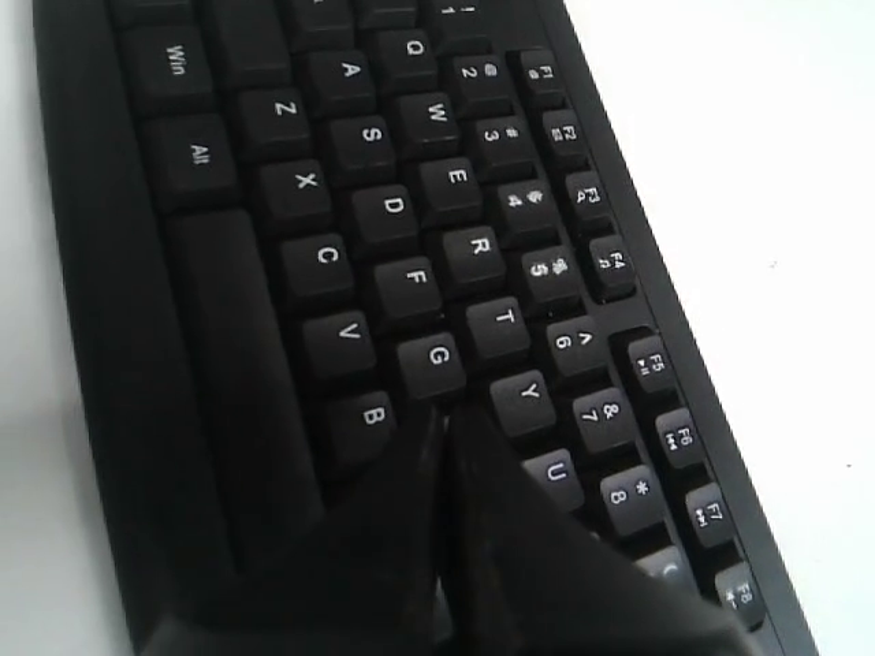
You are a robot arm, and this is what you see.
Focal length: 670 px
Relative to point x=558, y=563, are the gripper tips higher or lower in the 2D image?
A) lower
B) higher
B
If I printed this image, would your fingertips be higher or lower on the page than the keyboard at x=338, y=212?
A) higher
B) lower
B
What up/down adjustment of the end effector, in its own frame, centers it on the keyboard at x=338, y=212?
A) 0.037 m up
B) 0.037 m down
A
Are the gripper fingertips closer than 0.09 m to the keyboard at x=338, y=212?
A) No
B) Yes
B
